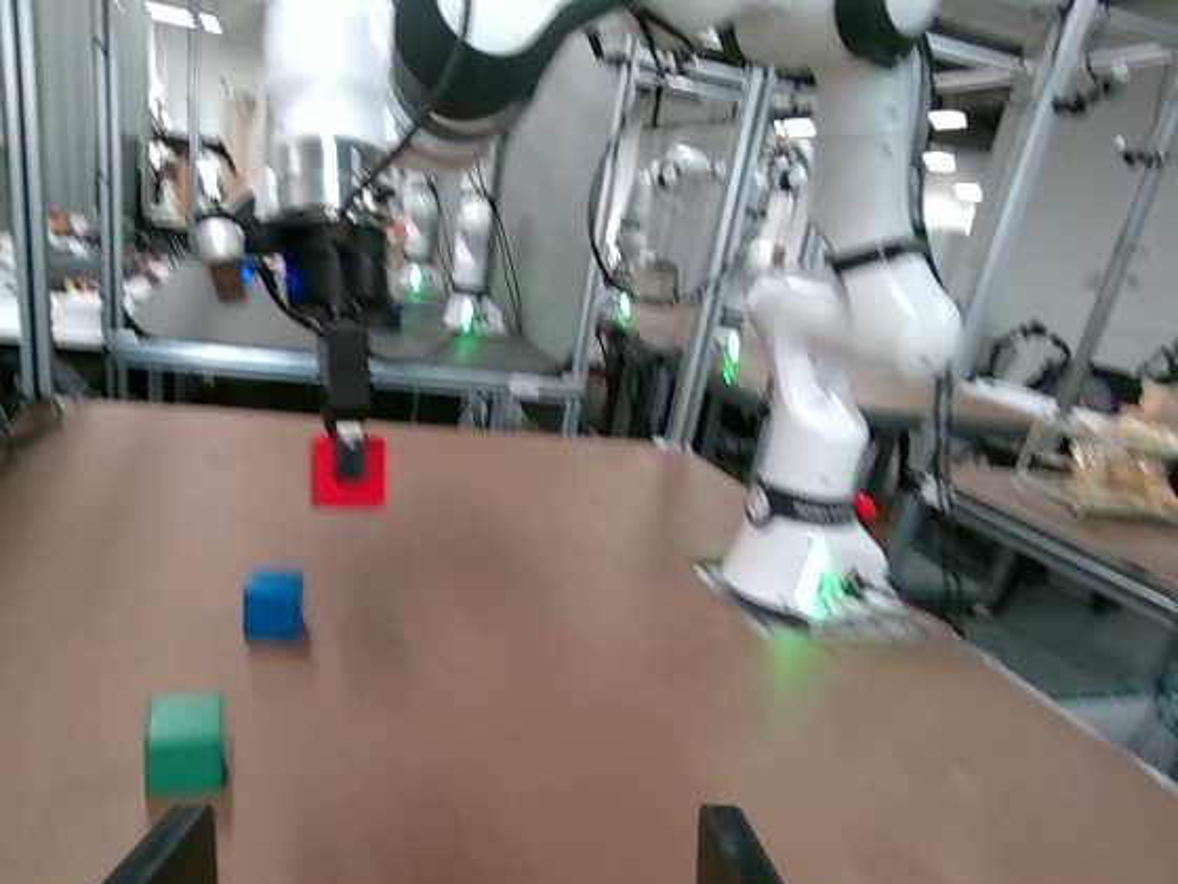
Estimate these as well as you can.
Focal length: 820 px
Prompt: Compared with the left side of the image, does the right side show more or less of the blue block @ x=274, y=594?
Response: Less.

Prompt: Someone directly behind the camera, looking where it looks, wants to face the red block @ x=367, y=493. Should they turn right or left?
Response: Left.

